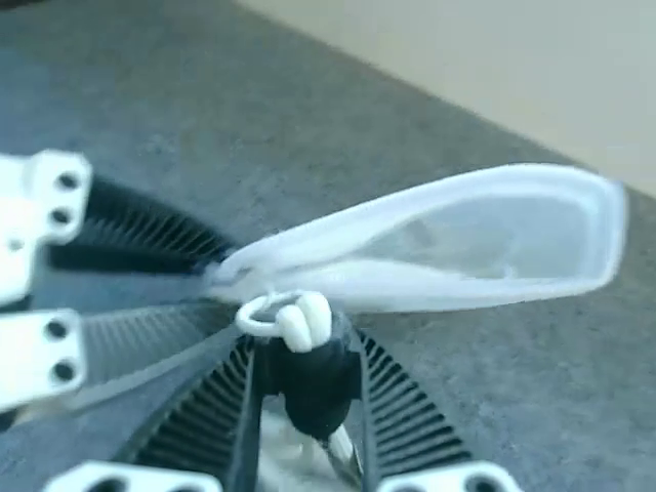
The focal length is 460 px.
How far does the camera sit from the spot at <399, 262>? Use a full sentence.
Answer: Measured from the camera, the spot at <399, 262> is 14.0 centimeters away.
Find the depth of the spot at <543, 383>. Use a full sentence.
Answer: The distance from the camera to the spot at <543, 383> is 31.3 centimeters.
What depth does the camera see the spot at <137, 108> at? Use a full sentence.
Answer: From where the picture was taken, the spot at <137, 108> is about 48.2 centimeters away.
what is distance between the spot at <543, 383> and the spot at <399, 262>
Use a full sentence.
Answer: Going straight from the spot at <543, 383> to the spot at <399, 262> covers 22.7 centimeters.
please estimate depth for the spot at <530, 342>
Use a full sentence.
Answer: Along the camera's viewing axis, the spot at <530, 342> is 33.5 centimeters out.
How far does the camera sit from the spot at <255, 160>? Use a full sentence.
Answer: The depth of the spot at <255, 160> is 44.3 centimeters.
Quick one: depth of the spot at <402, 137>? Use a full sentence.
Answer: Measured from the camera, the spot at <402, 137> is 49.5 centimeters away.
